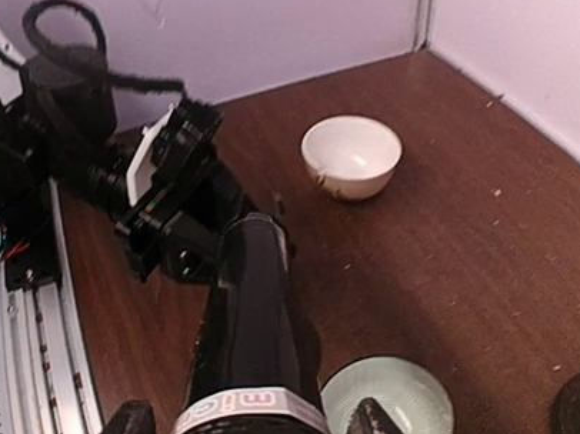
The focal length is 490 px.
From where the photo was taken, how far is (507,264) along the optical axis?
0.520 metres

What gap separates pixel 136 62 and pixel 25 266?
36.8cm

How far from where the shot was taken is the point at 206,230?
0.311 m

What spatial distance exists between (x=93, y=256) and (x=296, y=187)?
263mm

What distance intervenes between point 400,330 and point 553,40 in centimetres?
51.1

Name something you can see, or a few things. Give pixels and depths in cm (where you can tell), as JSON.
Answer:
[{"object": "pale green bowl", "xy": [392, 407]}, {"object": "white bowl", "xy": [350, 157], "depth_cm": 60.9}, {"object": "black microphone", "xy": [250, 311], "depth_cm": 12.7}]

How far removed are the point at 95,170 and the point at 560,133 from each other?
26.88 inches

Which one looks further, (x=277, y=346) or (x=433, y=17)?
(x=433, y=17)

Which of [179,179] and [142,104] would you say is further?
[142,104]

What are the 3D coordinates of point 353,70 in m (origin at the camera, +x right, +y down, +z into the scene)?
(0.114, -0.253, 0.815)

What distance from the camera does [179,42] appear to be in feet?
2.335

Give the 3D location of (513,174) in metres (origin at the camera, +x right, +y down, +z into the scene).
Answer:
(0.312, -0.052, 0.626)

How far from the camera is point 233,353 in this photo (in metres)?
0.108

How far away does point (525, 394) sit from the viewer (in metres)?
0.413

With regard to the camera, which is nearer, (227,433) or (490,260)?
(227,433)

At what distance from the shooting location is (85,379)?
1.393 feet

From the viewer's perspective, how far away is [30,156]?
0.348m

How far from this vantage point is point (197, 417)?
87 millimetres
